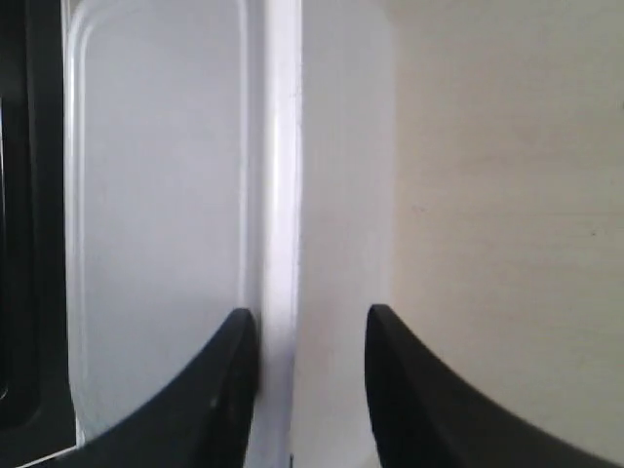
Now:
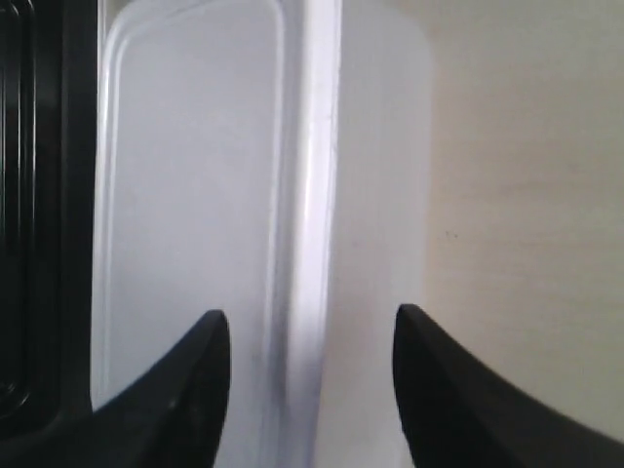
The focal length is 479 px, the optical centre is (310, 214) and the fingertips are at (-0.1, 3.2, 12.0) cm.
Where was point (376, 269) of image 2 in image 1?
[346, 249]
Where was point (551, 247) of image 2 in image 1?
[510, 217]
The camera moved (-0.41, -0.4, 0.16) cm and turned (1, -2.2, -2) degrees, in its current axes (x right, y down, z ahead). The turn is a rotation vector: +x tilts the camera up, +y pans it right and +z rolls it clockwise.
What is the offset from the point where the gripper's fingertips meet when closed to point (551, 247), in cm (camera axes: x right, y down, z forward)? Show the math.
Match in image 1: (510, 217)
Lens distortion: small
With the camera's turn undone = (510, 217) rotated by (-1, 2.2, 2) degrees = (532, 233)
Shift in x = 532 − 551 = -19 px
Pixels from centre = 532 − 310 = 222 px
Depth = (focal length × move right − pixels from centre × move ahead) ÷ shift = (479 × (-0.41) − 222 × 0.16) ÷ (-19) = (-196.39 − 35.52) ÷ (-19) = -231.91 ÷ (-19) = 12.2 cm
Right of the camera = (x − centre x) × depth ÷ focal length = (551 − 310) × 12.2 ÷ 479 = 6.1 cm
Down from the camera = (y − centre y) × depth ÷ focal length = (247 − 214) × 12.2 ÷ 479 = 0.8 cm
From the fingertips = (right, down, depth) − fingertips = (6.1, 0.8, 12.2) − (-0.1, 3.2, 12.0) = (6.2, -2.4, 0.2) cm
Between the fingers? no
